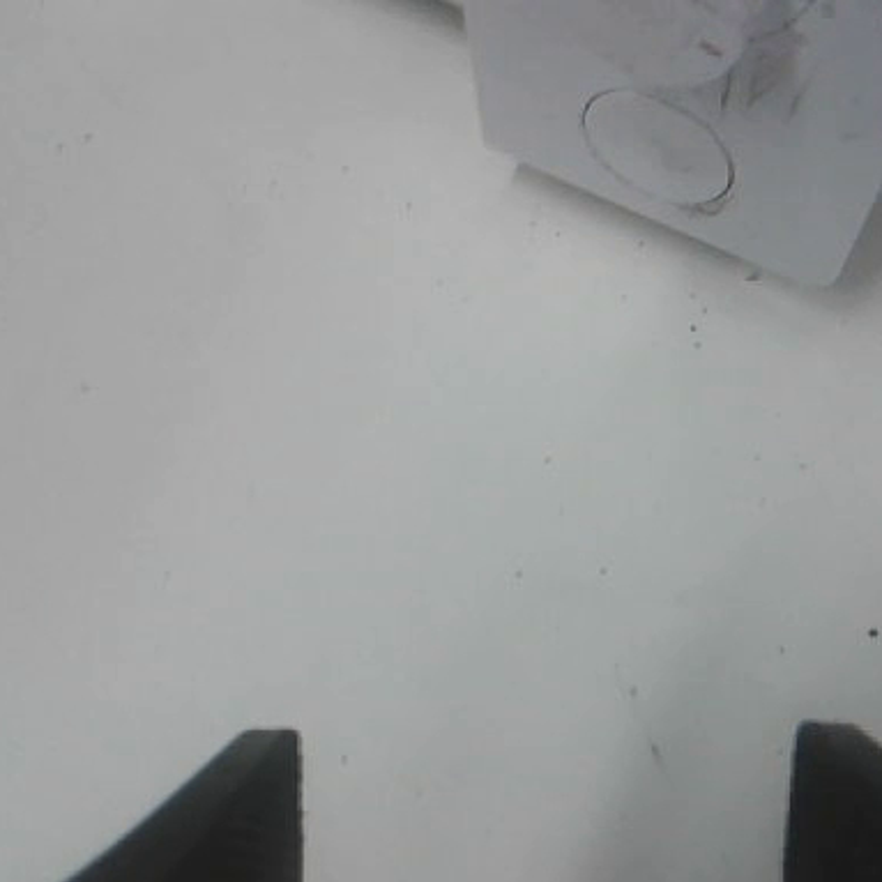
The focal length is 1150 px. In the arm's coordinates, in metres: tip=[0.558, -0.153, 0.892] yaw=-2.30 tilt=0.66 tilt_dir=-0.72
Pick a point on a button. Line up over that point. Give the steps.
Button: at (657, 148)
Going straight down, the gripper lands at: (531, 840)
Offset right in the image: about 0.026 m
Offset up in the image: about 0.139 m
Image right, in the arm's axes = (cos(yaw), sin(yaw)) = (cos(-2.30), sin(-2.30)) = (-0.666, -0.746)
Image up, in the arm's axes = (-sin(yaw), cos(yaw)) = (0.746, -0.666)
Move = offset right * image right + offset up * image up = 0.026 * (-0.666, -0.746) + 0.139 * (0.746, -0.666) = (0.086, -0.112) m
New position = tip + move = (0.558, -0.153) + (0.086, -0.112) = (0.644, -0.265) m
Length of the move = sqrt(0.086^2 + (-0.112)^2) = 0.141 m
Lined up already (within 0.02 m)? 0.141 >= 0.02, so no
